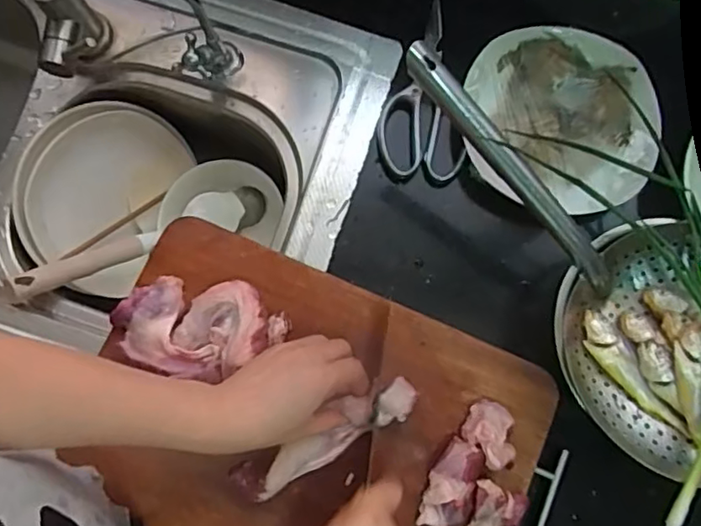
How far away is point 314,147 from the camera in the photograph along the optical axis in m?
0.630

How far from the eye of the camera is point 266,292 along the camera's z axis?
0.560 m

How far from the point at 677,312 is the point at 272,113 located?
433mm

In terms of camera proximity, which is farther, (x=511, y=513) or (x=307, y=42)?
(x=307, y=42)

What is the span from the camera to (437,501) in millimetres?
499

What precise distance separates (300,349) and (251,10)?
0.386 m

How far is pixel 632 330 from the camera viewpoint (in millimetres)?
512

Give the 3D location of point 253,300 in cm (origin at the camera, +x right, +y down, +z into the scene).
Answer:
(-8.6, 3.3, 52.7)

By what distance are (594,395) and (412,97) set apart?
332 mm

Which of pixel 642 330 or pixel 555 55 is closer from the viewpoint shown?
pixel 642 330

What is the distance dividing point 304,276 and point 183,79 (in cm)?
26.2

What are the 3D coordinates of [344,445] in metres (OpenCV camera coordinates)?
(-0.005, 0.159, 0.519)

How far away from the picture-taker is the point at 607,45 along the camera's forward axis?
60.6 centimetres

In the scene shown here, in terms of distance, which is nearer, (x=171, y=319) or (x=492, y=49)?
(x=171, y=319)

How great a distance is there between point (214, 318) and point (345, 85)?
282mm

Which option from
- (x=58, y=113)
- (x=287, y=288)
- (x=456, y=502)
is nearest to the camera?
(x=456, y=502)

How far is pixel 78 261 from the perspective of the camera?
611 millimetres

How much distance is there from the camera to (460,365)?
0.542 meters

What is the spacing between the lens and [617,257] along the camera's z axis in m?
0.529

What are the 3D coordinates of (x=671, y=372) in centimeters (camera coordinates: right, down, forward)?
(26.0, 8.9, 48.4)

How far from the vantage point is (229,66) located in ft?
2.104

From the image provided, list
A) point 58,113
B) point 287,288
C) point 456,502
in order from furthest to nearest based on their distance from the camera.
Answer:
point 58,113 → point 287,288 → point 456,502

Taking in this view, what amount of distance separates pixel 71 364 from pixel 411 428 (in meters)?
0.290
